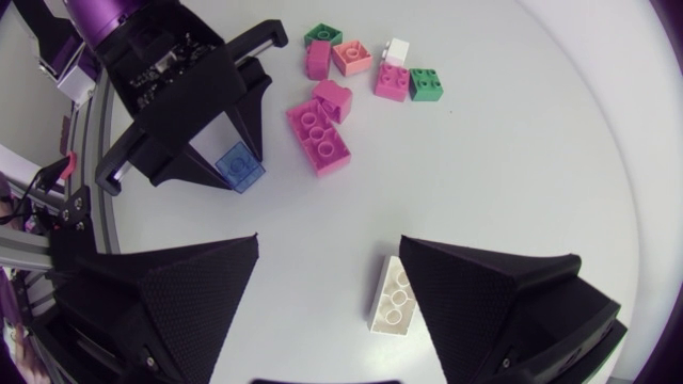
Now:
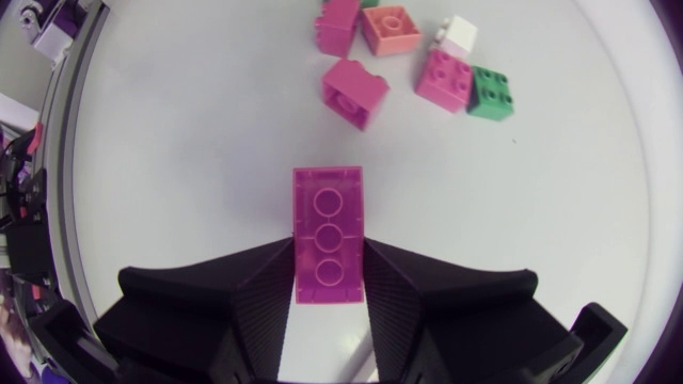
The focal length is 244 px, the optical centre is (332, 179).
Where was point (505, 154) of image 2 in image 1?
[445, 121]
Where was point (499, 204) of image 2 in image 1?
[448, 153]
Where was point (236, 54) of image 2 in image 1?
hidden
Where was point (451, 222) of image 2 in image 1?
[414, 168]
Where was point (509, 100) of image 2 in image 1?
[438, 84]
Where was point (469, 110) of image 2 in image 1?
[412, 98]
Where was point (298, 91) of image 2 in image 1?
[299, 105]
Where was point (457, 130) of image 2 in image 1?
[406, 112]
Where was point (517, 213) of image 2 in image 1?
[464, 158]
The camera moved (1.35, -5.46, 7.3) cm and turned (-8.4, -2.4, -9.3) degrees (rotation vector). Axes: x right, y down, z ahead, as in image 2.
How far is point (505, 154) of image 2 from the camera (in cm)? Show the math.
In image 1: (445, 121)
Lens distortion: too large to triangulate
Estimated depth ≈ 14.4 cm
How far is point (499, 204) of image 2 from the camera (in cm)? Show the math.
In image 1: (448, 153)
Lens distortion: too large to triangulate
Estimated depth ≈ 13.9 cm
